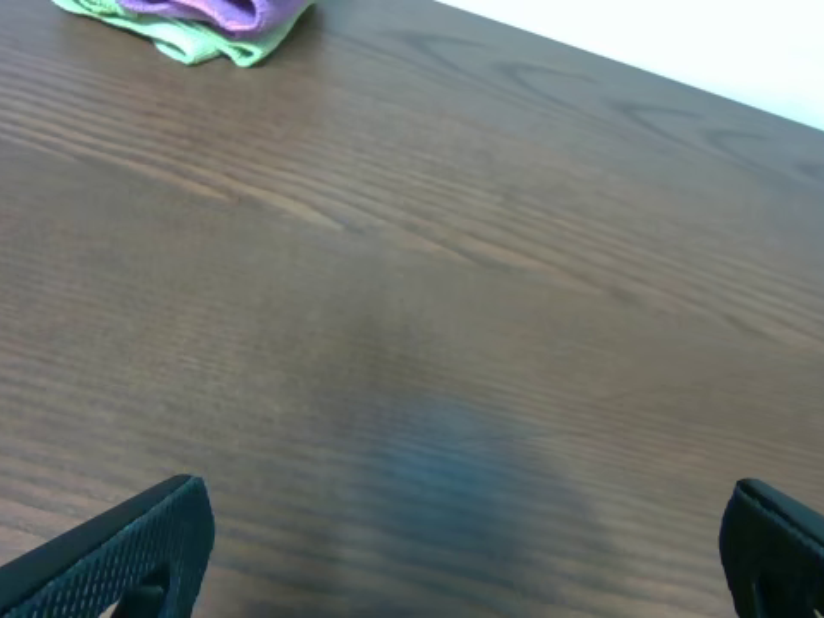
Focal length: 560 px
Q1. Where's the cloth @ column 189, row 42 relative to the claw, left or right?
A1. left

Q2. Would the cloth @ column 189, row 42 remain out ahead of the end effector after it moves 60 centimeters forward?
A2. no

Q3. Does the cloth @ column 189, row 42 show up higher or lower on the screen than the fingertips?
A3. higher

